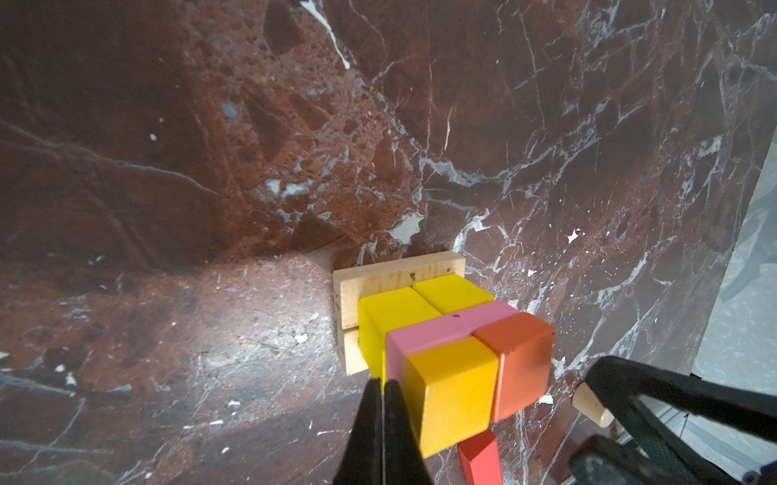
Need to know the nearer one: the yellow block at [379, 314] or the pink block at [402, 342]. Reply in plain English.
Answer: Closer: the pink block
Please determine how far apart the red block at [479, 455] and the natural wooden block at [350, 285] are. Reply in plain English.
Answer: approx 18.6 centimetres
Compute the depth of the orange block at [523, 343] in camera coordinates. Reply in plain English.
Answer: It's roughly 9.9 centimetres from the lens.
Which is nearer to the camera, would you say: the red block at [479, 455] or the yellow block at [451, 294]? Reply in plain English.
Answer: Should be the yellow block.
